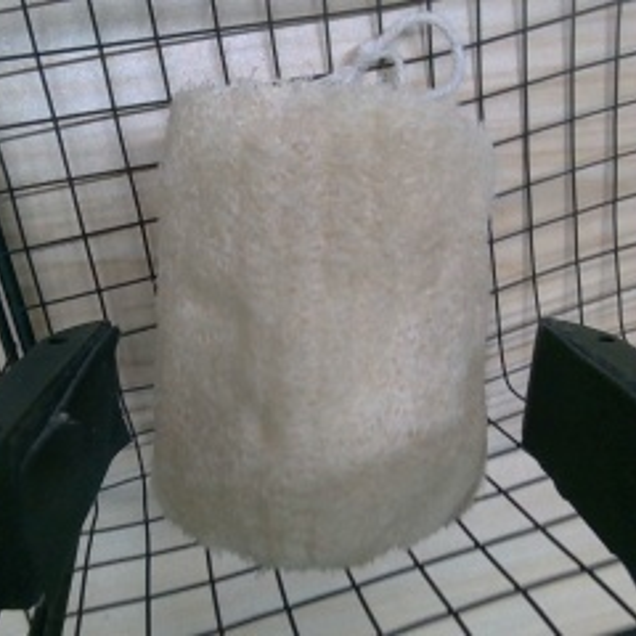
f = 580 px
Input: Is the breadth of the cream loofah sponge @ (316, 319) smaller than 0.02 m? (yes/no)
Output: no
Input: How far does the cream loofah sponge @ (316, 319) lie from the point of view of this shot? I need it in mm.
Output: 87
